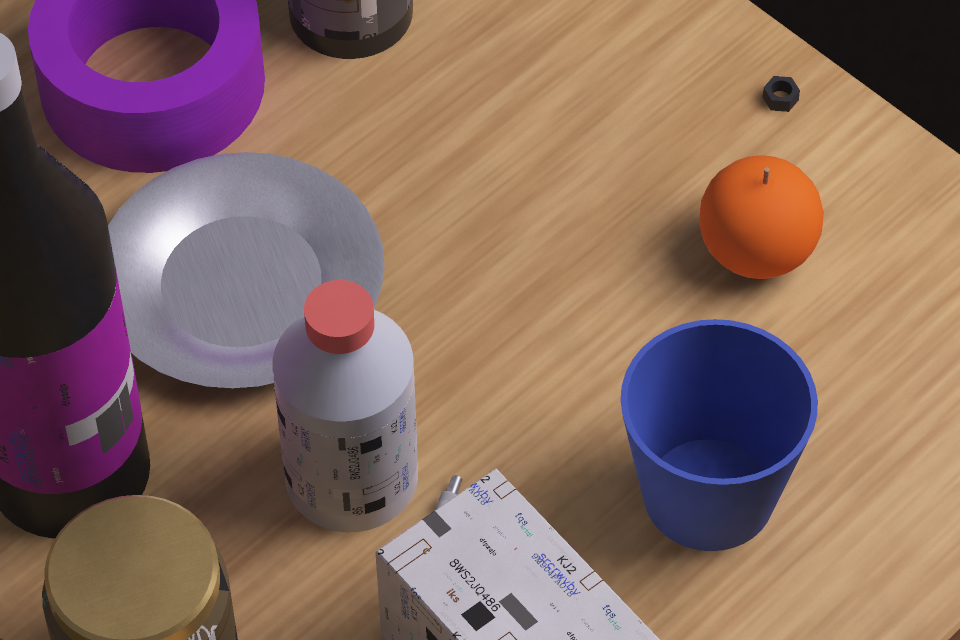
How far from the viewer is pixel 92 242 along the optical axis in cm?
123.7

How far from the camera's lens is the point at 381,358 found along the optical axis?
1.30 meters

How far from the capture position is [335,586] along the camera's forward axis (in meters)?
1.36

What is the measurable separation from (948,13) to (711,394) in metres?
0.63

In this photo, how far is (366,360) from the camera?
4.253 ft

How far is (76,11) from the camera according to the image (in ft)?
4.94

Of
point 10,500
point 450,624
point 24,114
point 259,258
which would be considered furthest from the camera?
point 259,258

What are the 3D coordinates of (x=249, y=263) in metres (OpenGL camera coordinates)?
(-0.113, 0.028, -1.463)

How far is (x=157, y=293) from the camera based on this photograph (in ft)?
4.76

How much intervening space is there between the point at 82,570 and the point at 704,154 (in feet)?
1.37

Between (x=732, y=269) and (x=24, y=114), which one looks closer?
(x=24, y=114)

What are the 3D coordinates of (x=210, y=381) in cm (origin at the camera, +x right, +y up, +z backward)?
(-12.7, -2.9, -141.0)

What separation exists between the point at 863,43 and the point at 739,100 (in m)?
0.53

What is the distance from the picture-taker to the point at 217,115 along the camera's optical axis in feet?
4.87

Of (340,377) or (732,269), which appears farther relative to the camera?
(732,269)

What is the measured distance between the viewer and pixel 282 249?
4.817 feet

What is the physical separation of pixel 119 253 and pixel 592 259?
0.759 ft
